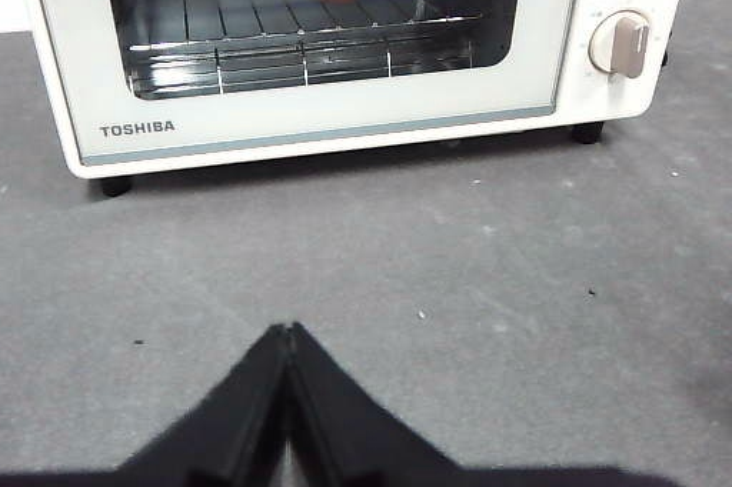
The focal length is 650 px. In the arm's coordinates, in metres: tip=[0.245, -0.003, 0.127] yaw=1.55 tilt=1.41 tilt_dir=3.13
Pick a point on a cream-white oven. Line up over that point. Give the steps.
Cream-white oven: pixel (346, 114)
Going straight down, the gripper lands: below the image
Offset right in the image ≈ 0.032 m
Offset up in the image ≈ 0.272 m
Image right, in the arm's axes = (cos(yaw), sin(yaw)) = (cos(1.55), sin(1.55)) = (0.021, 1.000)
Image up, in the arm's axes = (-sin(yaw), cos(yaw)) = (-1.000, 0.021)
Move = offset right × image right + offset up × image up = 0.032 × (0.021, 1.000) + 0.272 × (-1.000, 0.021) = (-0.271, 0.038) m
New position = tip + move = (0.245, -0.003) + (-0.271, 0.038) = (-0.026, 0.035) m
Distance to move = √((-0.271)² + 0.038²) = 0.274 m
Already lined up (within 0.02 m)? 0.274 ≥ 0.02, so no
